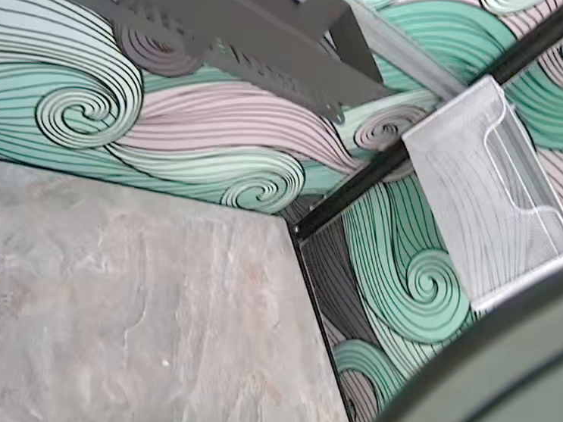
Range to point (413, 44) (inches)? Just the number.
26.3

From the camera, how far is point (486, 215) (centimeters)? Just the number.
67.8

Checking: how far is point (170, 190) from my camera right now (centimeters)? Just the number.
83.4

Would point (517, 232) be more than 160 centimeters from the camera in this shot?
no

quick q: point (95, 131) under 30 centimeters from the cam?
no

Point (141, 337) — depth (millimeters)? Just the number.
643

